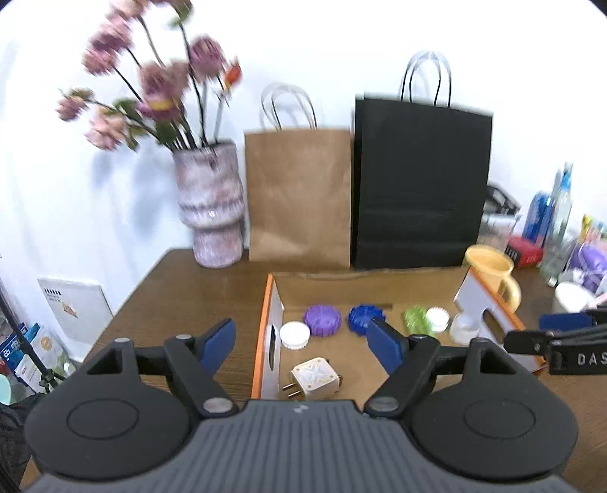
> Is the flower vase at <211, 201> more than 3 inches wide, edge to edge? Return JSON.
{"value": true}
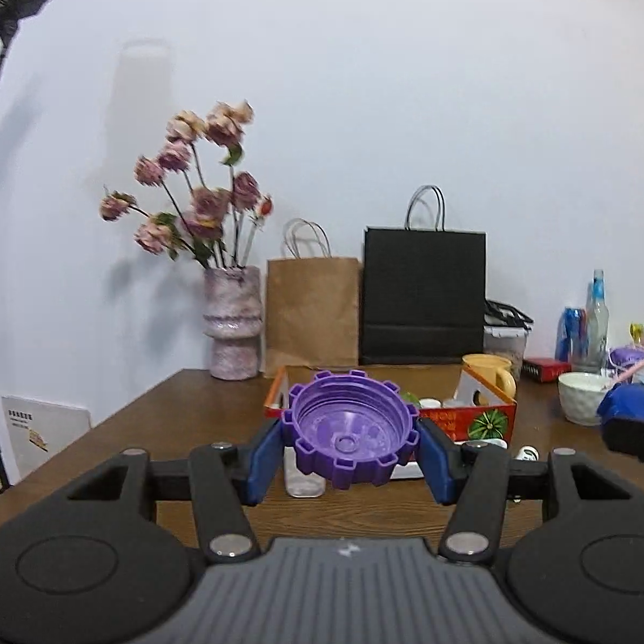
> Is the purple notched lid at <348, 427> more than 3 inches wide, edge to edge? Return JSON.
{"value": false}
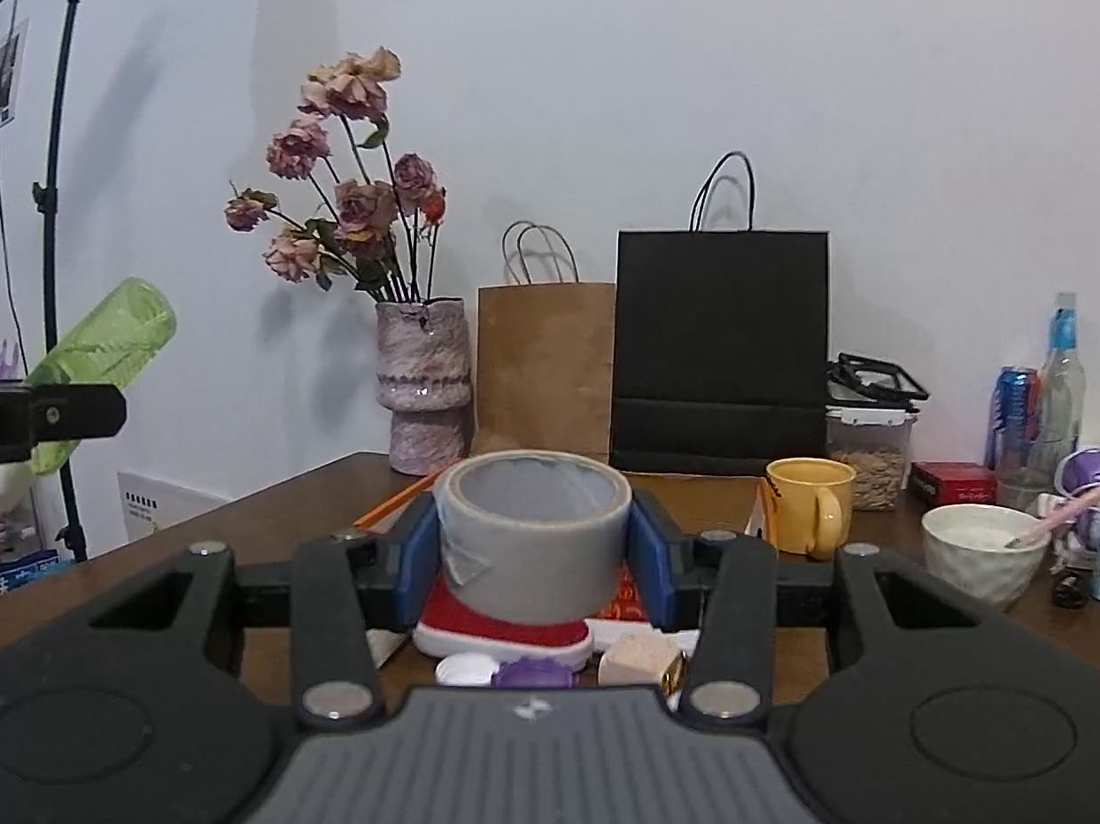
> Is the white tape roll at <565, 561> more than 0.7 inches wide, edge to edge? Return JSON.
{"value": true}
